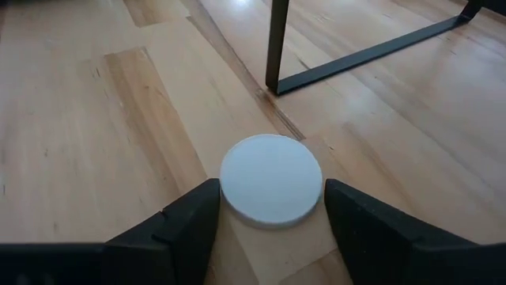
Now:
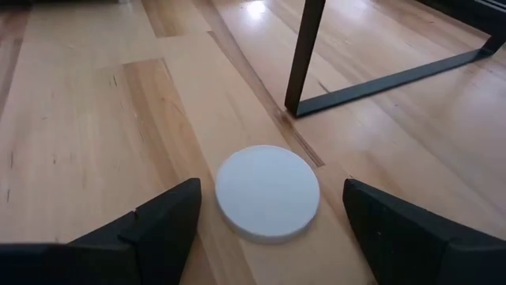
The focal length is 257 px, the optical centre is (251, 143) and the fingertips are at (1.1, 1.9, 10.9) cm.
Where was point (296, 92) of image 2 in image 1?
[274, 74]
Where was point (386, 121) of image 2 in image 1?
[365, 93]
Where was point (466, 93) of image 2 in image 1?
[446, 60]
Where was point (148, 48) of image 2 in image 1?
[128, 38]
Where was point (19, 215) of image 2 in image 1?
[18, 209]
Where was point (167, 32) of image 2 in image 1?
[146, 21]
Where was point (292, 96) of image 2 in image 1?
[271, 75]
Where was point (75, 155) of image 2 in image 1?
[65, 148]
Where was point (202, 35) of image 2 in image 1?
[182, 21]
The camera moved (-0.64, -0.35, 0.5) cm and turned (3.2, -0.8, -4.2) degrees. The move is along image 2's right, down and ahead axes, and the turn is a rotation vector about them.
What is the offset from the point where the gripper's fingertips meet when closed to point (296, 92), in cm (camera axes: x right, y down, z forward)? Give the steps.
In image 1: (274, 74)
Lens distortion: small
Without the rotation = (274, 74) rotated by (-3.2, 0.8, 4.2) degrees = (282, 91)
Parallax in x = 282 - 296 = -14 px
Pixels from centre = 282 - 251 = 31 px
Depth = (focal length * move right - pixels from centre * move ahead) / parallax = (257 * (-0.64) - 31 * 0.5) / (-14) = (-164.48 - 15.5) / (-14) = -179.98 / (-14) = 12.9 cm
Right of the camera = (x - centre x) * depth / focal length = (296 - 251) * 12.9 / 257 = 2.3 cm
Down from the camera = (y - centre y) * depth / focal length = (92 - 143) * 12.9 / 257 = -2.6 cm
From the fingertips = (right, down, depth) - fingertips = (2.3, -2.6, 12.9) - (1.1, 1.9, 10.9) = (1.2, -4.5, 2.0) cm
Is that point where the fingertips would close? no
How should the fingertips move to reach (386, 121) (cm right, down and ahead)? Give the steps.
In image 1: (365, 93)
Lens distortion: small
Without the rotation = (365, 93) rotated by (-3.2, 0.8, 4.2) degrees = (371, 116)
Parallax in x = 371 - 386 = -15 px
Pixels from centre = 371 - 251 = 120 px
Depth = (focal length * move right - pixels from centre * move ahead) / parallax = (257 * (-0.64) - 120 * 0.5) / (-15) = (-164.48 - 60) / (-15) = -224.48 / (-15) = 15.0 cm
Right of the camera = (x - centre x) * depth / focal length = (386 - 251) * 15.0 / 257 = 7.9 cm
Down from the camera = (y - centre y) * depth / focal length = (121 - 143) * 15.0 / 257 = -1.3 cm
From the fingertips = (right, down, depth) - fingertips = (7.9, -1.3, 15.0) - (1.1, 1.9, 10.9) = (6.8, -3.2, 4.1) cm
Is that point where the fingertips would close? no
